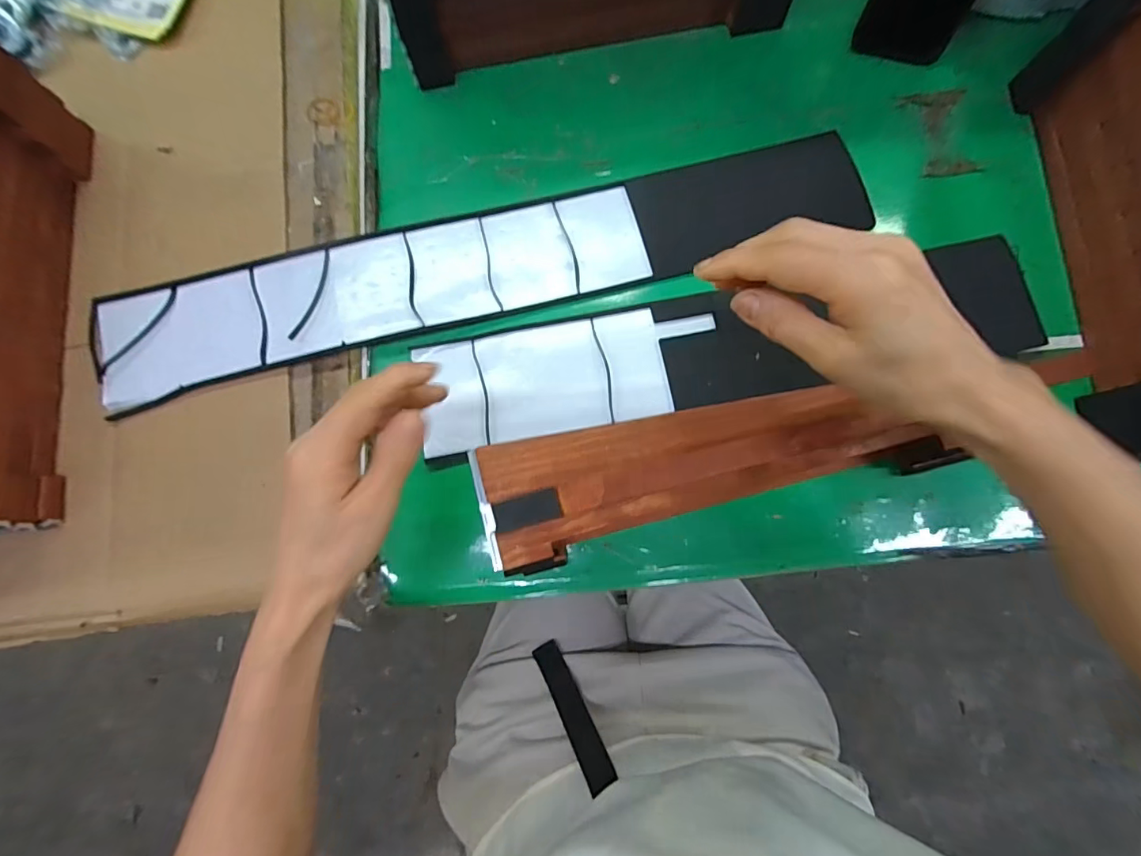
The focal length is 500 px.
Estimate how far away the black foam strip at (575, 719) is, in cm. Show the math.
Opposite edges: (545, 643), (606, 789)
True span ≈ 13.4 cm
Span in the image = √((606 - 545)² + (789 - 643)²) = 158 px
Distance from the camera = focal length × true span / span in the image = 500 × 13.4 / 158 = 42.4 cm
